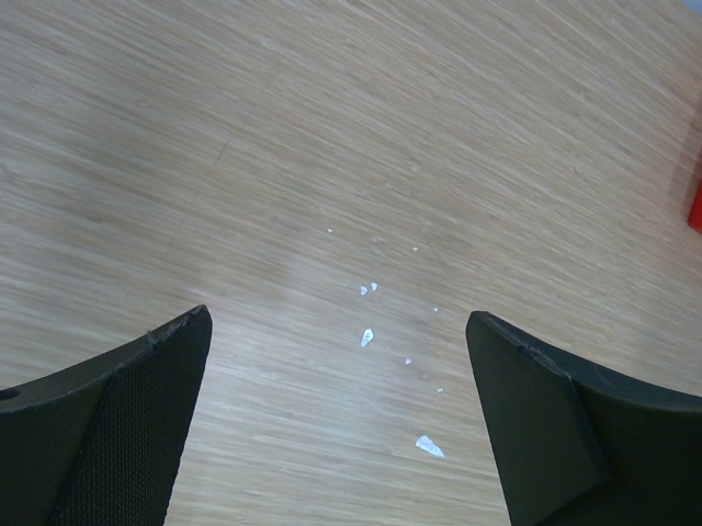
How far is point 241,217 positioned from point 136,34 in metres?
0.15

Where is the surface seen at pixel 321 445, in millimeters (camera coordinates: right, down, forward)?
(-26, 153, 365)

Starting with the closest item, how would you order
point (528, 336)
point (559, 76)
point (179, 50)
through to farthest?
point (528, 336) < point (179, 50) < point (559, 76)

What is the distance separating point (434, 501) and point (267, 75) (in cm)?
40.7

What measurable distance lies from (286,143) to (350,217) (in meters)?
0.08

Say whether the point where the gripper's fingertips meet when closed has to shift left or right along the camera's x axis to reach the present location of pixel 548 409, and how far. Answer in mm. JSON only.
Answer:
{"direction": "right", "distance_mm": 46}

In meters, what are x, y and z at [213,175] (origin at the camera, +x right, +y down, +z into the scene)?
(-0.105, -0.068, 0.326)

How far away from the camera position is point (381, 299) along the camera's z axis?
14.85 inches

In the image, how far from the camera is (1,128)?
0.28m

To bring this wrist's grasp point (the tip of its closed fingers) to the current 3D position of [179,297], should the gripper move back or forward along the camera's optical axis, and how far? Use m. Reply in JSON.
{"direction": "forward", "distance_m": 0.172}

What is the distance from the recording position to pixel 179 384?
12.0 cm

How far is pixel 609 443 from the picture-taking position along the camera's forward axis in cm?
7.2

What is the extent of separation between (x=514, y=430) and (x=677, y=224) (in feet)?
1.73

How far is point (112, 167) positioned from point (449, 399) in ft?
1.12

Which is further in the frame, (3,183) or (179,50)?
(179,50)

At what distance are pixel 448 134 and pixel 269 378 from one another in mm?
266

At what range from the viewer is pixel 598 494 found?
76mm

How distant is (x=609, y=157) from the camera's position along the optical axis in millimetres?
461

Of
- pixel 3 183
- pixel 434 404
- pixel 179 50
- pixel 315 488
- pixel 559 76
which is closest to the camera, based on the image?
pixel 3 183

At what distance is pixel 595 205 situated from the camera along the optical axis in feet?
1.50

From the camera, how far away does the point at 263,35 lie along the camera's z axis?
33.4 centimetres

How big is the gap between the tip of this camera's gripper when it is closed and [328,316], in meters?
0.21

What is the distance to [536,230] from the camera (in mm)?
432

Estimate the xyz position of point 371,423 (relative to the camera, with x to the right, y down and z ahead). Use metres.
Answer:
(0.017, 0.140, 0.379)

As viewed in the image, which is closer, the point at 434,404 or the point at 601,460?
the point at 601,460

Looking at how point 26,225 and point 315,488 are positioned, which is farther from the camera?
point 315,488

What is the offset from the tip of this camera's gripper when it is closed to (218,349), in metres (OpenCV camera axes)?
(-0.100, 0.047, 0.183)
